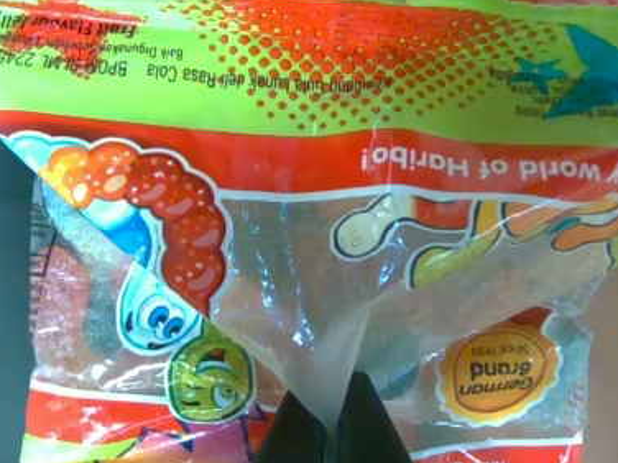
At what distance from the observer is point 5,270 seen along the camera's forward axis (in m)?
0.236

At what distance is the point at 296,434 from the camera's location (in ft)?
0.239

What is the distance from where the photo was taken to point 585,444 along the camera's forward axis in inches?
7.81

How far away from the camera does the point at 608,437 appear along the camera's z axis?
198 millimetres

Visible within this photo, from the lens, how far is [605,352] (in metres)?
0.198

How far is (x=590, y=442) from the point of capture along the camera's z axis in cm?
19.8

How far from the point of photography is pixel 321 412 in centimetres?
7.8
